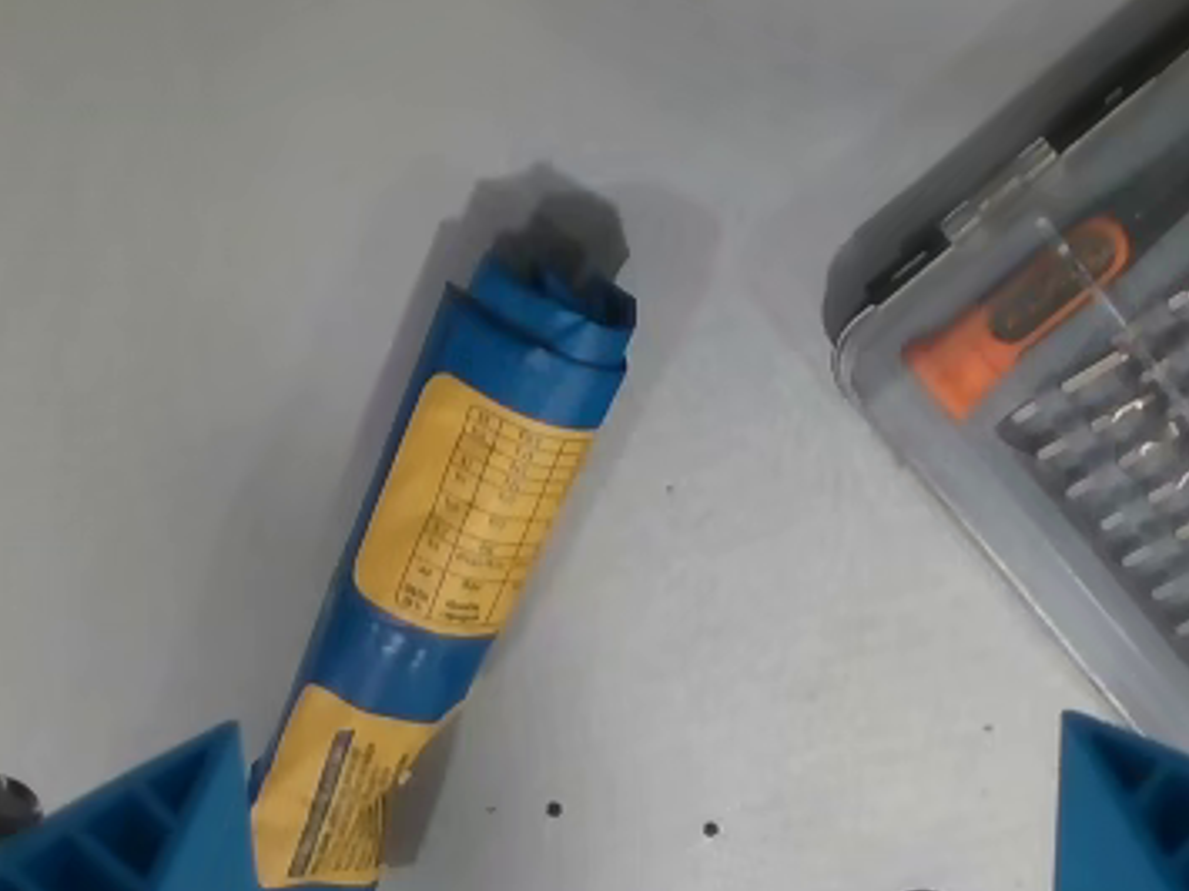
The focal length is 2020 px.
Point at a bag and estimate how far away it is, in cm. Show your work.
Location: (443, 561)
Opposite edges: (345, 549), (508, 619)
Size in the image = sqrt((508 - 345)**2 + (619 - 549)**2) = 177 px
Actual size ~ 3.5 cm
Distance from the camera = focal length * actual size / size in the image = 2020 * 3.5 / 177 = 39.9 cm
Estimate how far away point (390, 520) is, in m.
0.399
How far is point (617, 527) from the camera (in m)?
0.431
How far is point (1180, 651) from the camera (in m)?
0.433
